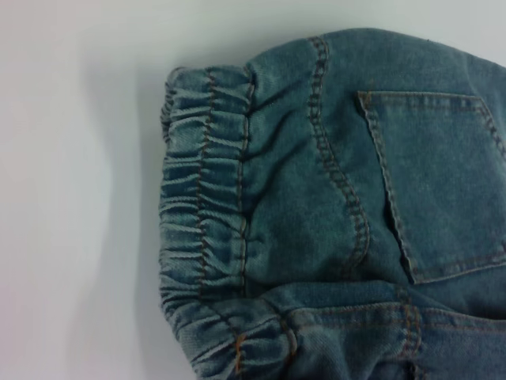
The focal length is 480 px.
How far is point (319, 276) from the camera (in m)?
0.23
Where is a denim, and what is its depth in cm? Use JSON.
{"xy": [333, 199], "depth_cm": 24.5}
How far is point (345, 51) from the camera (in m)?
0.28
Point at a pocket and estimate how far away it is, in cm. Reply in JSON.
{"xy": [439, 146], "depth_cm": 31.5}
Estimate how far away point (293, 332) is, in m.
0.21
